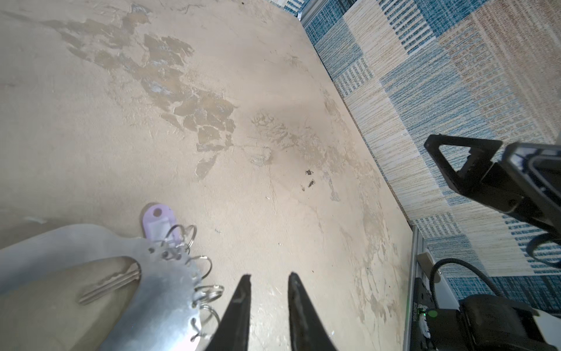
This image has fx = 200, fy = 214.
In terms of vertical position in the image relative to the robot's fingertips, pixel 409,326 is further down.
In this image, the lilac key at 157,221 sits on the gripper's left.
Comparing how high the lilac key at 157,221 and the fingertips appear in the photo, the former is higher.
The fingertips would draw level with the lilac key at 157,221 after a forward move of 0.06 m.
